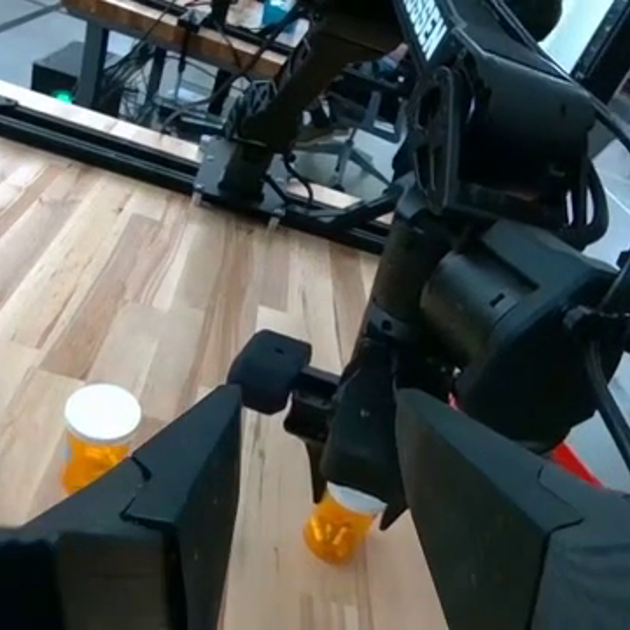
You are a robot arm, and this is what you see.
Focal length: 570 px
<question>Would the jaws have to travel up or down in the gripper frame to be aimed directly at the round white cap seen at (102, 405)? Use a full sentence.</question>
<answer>In gripper coordinates, the vertical direction toward the round white cap seen at (102, 405) is down.</answer>
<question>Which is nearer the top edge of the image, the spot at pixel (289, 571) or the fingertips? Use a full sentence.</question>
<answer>The fingertips are nearer the top of the image than the spot at pixel (289, 571).</answer>
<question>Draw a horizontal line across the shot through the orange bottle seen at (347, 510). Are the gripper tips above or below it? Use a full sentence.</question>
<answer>The gripper tips appear above the orange bottle seen at (347, 510) in the shot.</answer>
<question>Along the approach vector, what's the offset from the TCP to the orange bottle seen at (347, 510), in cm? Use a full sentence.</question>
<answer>In the gripper's forward direction, the gap from the tips to the orange bottle seen at (347, 510) measures 20.4 centimeters.</answer>
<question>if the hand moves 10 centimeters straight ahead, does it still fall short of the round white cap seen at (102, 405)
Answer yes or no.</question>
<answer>Yes</answer>
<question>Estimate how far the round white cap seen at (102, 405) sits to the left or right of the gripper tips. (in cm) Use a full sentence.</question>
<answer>The off-center distance of the round white cap seen at (102, 405) from the gripper centerline is 11.8 centimeters to the left.</answer>
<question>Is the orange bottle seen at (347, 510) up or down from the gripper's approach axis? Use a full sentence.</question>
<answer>For pointing at the orange bottle seen at (347, 510), the required vertical shift in the gripper frame is down.</answer>
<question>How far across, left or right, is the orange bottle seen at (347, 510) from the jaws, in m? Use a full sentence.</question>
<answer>Seen from the wrist camera, the orange bottle seen at (347, 510) is offset from the fingertips by 0.036 meters to the right.</answer>
